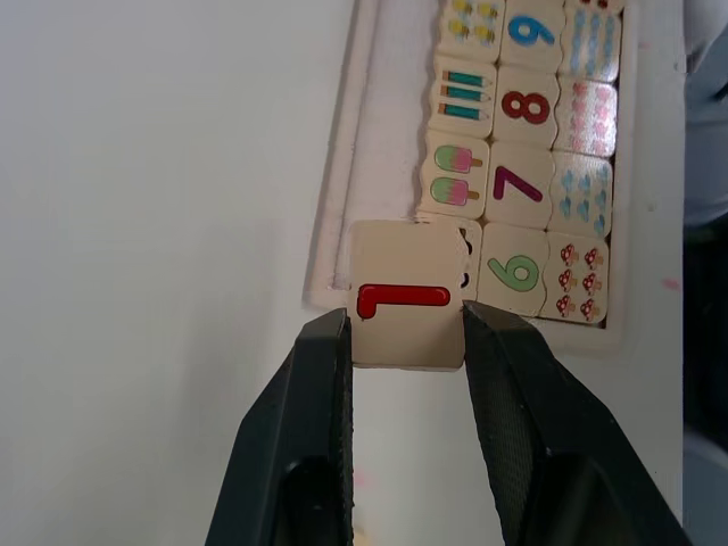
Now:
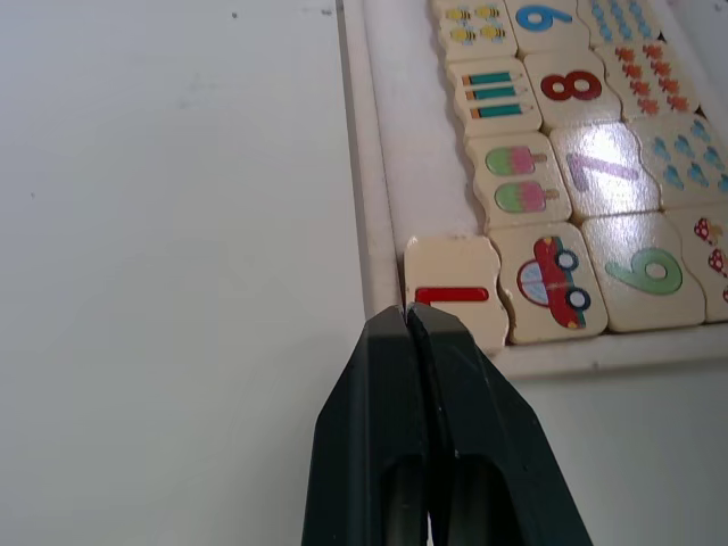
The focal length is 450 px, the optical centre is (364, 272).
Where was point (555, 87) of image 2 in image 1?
[513, 103]
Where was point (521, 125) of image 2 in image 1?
[473, 130]
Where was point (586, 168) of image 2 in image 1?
[507, 181]
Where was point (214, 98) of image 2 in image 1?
[231, 22]
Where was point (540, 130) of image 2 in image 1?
[487, 139]
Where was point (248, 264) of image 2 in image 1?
[232, 186]
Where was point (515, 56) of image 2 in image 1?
[494, 63]
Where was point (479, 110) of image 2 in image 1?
[446, 106]
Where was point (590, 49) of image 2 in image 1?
[556, 76]
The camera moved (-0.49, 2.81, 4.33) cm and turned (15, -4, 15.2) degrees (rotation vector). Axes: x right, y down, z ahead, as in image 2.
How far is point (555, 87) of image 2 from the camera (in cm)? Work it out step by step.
In image 1: (513, 103)
Lens distortion: small
Without the rotation = (513, 103) rotated by (-15, 4, -15.2) degrees = (504, 190)
Parallax in y = 190 − 87 = 103 px
Pixels from centre = 190 − 272 = -82 px
Depth = (focal length × move down − pixels from centre × move ahead) ÷ parallax = (450 × 2.81 − (-82) × 4.33) ÷ 103 = (1264.5 − (-355.06)) ÷ 103 = 1619.56 ÷ 103 = 15.7 cm
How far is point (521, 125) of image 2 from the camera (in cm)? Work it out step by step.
In image 1: (473, 130)
Lens distortion: small
Without the rotation = (473, 130) rotated by (-15, 4, -15.2) degrees = (475, 223)
Parallax in y = 223 − 125 = 98 px
Pixels from centre = 223 − 272 = -49 px
Depth = (focal length × move down − pixels from centre × move ahead) ÷ parallax = (450 × 2.81 − (-49) × 4.33) ÷ 98 = (1264.5 − (-212.17)) ÷ 98 = 1476.67 ÷ 98 = 15.1 cm
